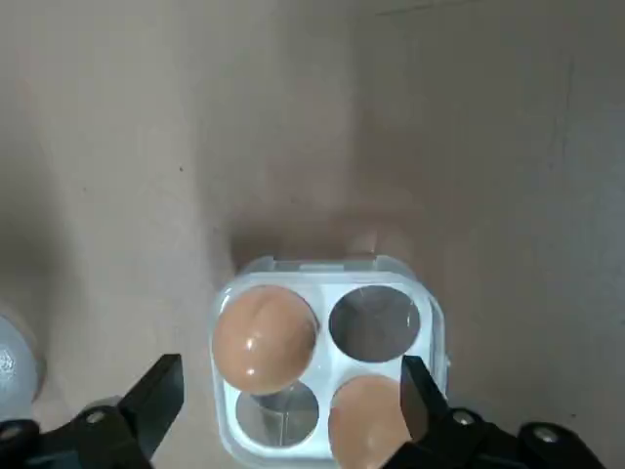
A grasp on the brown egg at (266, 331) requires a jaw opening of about 41 mm.
